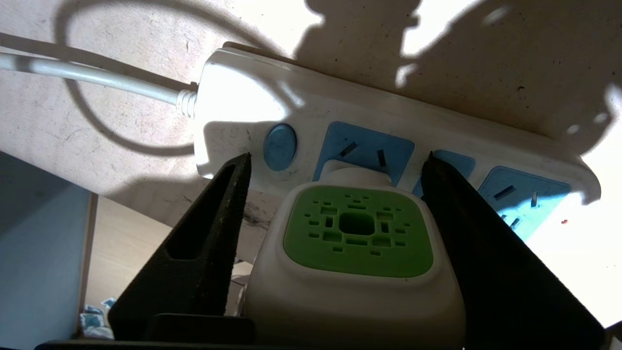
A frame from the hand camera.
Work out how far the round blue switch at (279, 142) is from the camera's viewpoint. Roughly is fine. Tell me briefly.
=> The distance between the lens and the round blue switch at (279, 142) is 13 centimeters.
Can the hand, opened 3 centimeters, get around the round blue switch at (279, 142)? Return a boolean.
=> true
